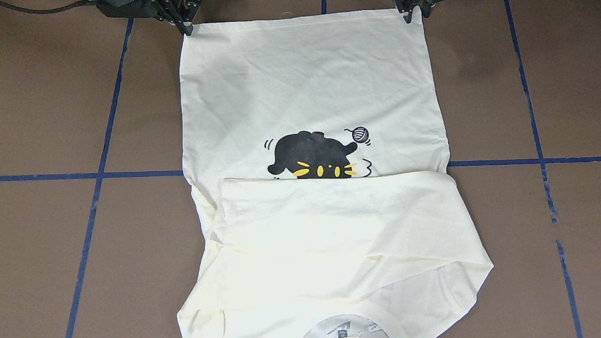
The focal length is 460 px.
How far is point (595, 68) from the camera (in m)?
0.955
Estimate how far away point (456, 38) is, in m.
0.966
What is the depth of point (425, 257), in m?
0.768
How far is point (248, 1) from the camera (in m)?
0.979
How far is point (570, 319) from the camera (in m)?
0.744
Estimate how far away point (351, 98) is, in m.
0.892
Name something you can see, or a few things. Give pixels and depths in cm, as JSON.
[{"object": "cream long sleeve cat shirt", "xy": [331, 209], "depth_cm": 79.9}]
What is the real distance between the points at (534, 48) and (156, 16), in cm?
74.5
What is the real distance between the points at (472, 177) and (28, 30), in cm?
92.2
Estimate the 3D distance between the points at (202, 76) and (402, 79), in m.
0.392
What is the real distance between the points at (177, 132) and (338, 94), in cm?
30.7
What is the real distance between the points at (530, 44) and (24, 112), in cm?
99.6
